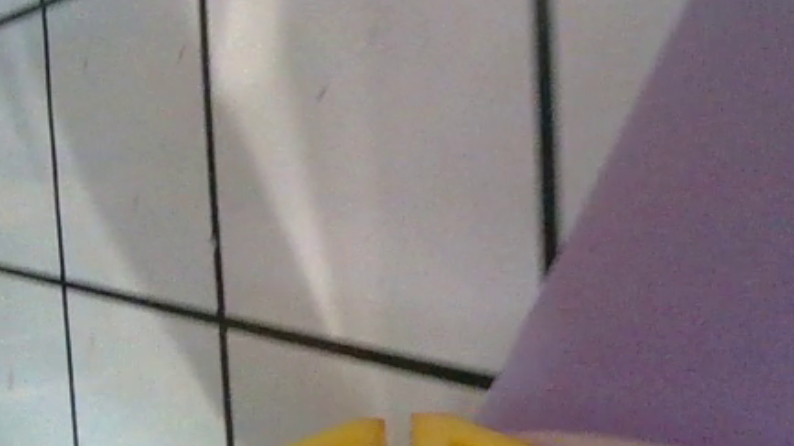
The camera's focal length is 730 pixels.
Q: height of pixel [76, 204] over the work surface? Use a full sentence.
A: Relative to the work surface, the height of pixel [76, 204] is 0 millimeters.
